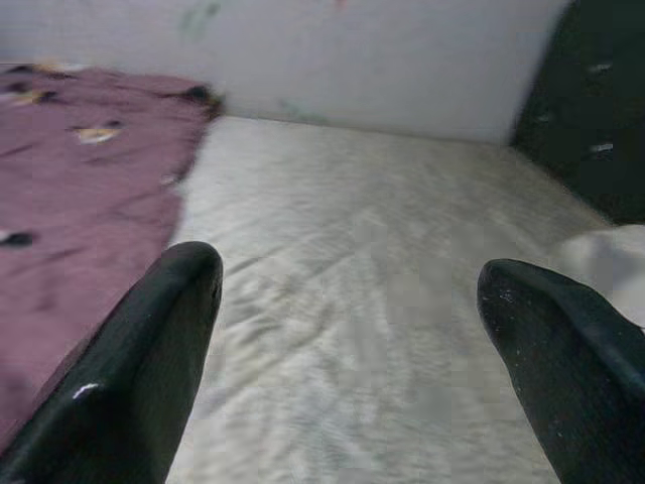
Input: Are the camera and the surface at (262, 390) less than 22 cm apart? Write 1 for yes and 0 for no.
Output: 0
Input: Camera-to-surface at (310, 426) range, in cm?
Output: 48 cm
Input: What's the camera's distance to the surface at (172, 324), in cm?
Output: 7 cm
